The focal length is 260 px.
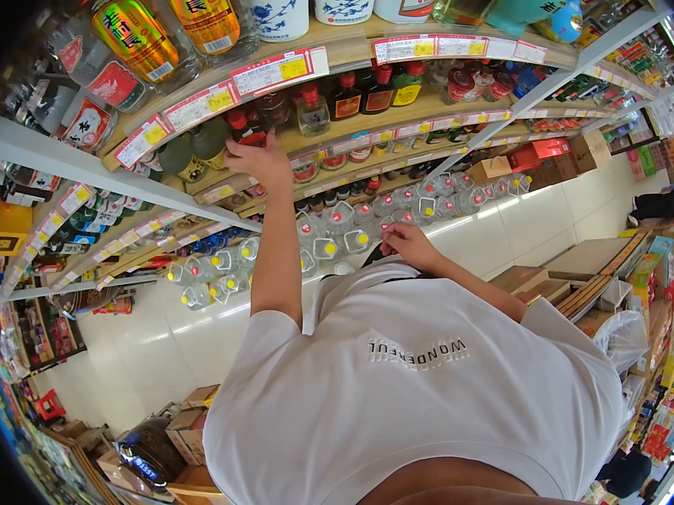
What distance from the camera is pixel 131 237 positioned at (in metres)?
0.562

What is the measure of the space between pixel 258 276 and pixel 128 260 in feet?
2.714

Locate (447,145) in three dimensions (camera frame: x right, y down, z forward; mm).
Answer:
(400, -397, 836)

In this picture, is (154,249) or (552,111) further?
(154,249)

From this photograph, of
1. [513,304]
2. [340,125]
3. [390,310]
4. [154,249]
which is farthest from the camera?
[154,249]

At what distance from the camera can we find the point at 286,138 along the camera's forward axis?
1.754ft

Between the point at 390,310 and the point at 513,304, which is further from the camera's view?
the point at 513,304

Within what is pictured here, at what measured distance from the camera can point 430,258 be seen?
18.49 inches

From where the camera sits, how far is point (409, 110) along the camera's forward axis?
1.708 feet

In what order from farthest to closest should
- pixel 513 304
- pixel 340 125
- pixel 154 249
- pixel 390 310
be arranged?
pixel 154 249
pixel 340 125
pixel 513 304
pixel 390 310

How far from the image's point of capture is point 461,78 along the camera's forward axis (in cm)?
43.2

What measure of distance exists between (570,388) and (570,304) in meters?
1.063

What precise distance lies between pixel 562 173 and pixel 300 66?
1707mm

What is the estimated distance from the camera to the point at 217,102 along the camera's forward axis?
247 mm

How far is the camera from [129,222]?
0.537 metres

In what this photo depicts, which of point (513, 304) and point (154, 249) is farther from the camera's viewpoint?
point (154, 249)

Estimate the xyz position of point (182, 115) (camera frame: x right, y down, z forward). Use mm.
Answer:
(-193, -166, 243)

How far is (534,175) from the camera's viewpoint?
1440 millimetres

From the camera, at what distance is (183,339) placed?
164.5 cm

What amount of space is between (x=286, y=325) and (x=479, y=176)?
4.452 feet

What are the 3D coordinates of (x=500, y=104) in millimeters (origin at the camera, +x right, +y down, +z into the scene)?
(453, -424, 535)

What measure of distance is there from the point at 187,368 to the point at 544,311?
219.0 centimetres

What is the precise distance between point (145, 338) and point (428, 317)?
2.216 meters
